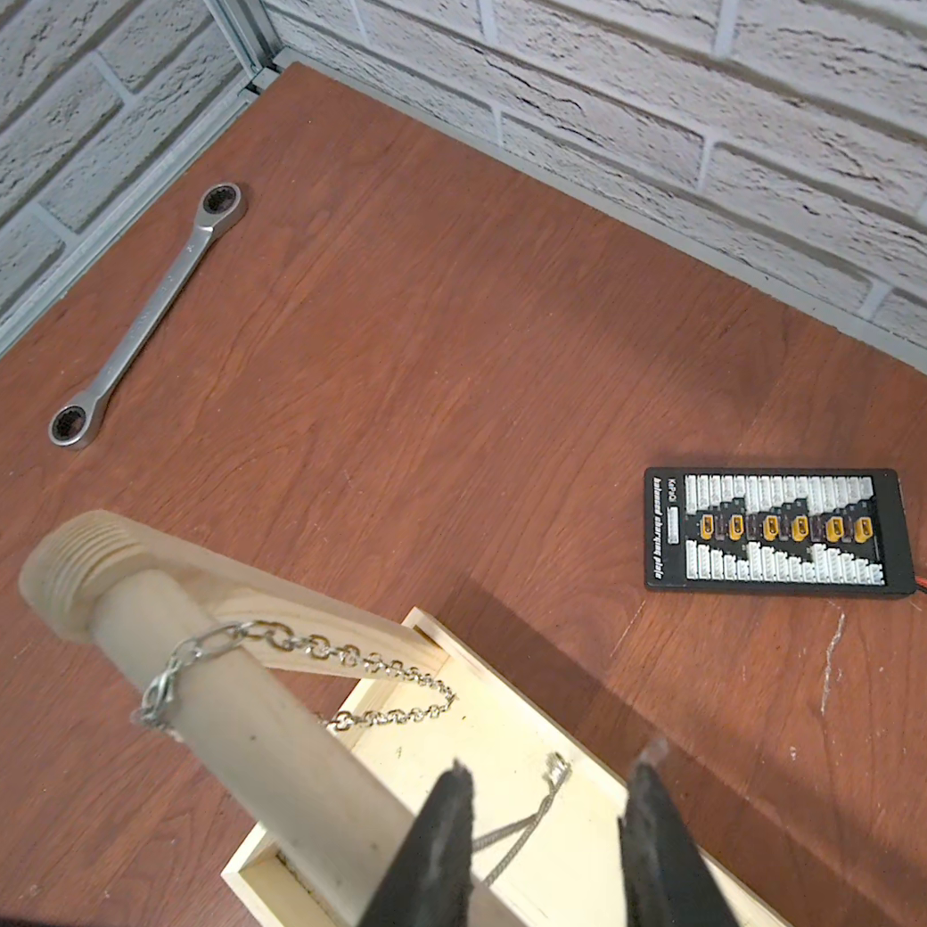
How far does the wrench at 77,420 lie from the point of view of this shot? about 43.1 cm
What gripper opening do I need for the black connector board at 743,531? about 6.6 cm
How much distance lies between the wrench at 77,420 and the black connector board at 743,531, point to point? about 46.2 cm
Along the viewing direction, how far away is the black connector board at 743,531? about 34.0 cm
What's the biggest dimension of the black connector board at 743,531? about 14.2 cm
